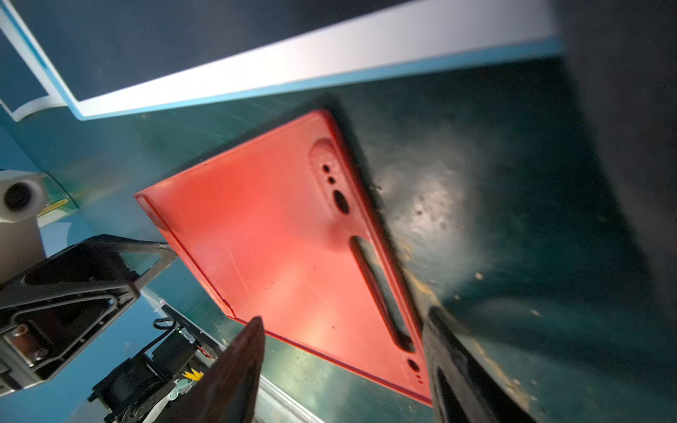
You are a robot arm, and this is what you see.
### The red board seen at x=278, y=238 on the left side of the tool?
yes

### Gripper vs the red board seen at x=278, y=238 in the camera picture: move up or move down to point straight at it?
up

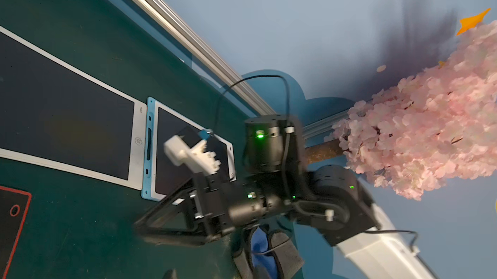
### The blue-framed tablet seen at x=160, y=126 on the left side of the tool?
yes

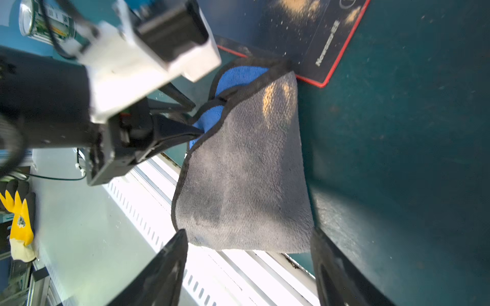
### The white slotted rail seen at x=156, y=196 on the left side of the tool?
yes

